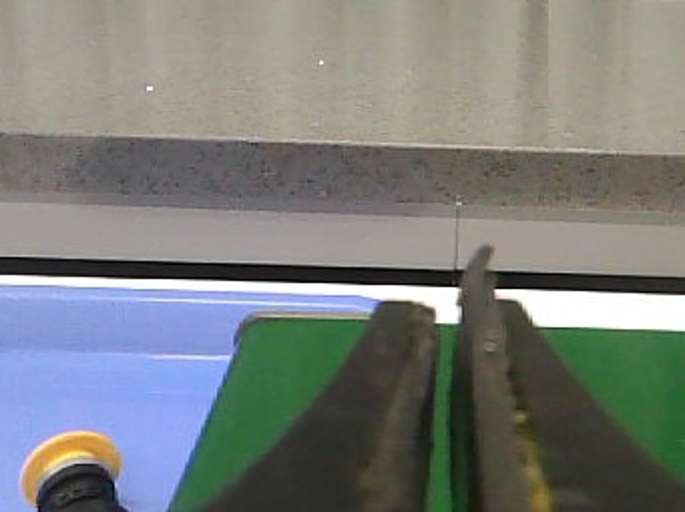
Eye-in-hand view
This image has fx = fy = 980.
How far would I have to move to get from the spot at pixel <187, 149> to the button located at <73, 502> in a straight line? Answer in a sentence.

Taking depth into account, the spot at pixel <187, 149> and the button located at <73, 502> are 267 millimetres apart.

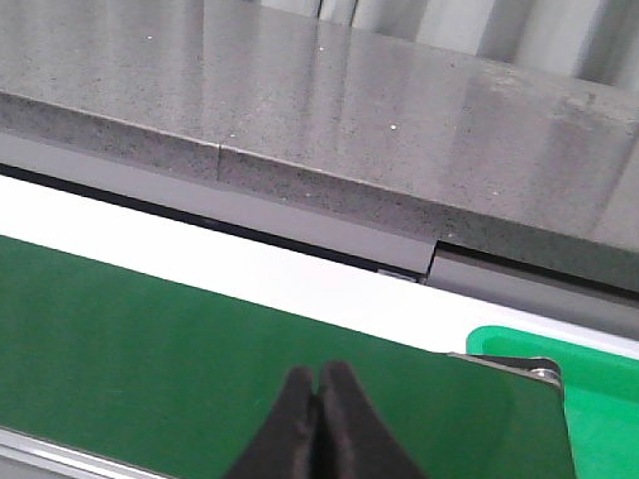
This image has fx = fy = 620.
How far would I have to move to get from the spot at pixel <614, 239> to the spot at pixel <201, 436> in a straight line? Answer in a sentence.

Taking depth into account, the spot at pixel <614, 239> and the spot at pixel <201, 436> are 410 millimetres apart.

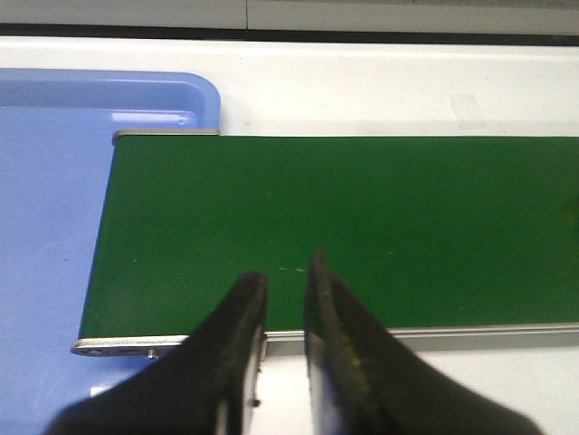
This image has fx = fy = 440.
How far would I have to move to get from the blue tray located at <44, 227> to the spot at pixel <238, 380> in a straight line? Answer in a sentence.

Taking depth into account, the blue tray located at <44, 227> and the spot at pixel <238, 380> are 338 millimetres apart.

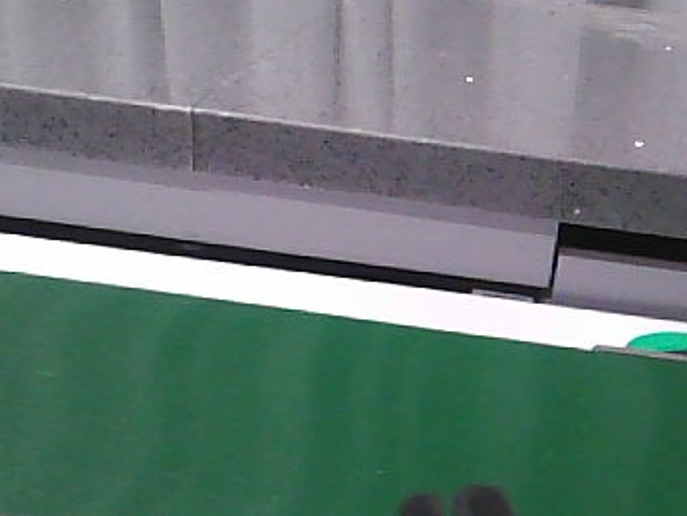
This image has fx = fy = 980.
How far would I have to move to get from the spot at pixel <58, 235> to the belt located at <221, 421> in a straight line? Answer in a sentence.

Taking depth into account, the spot at pixel <58, 235> and the belt located at <221, 421> are 337 millimetres apart.

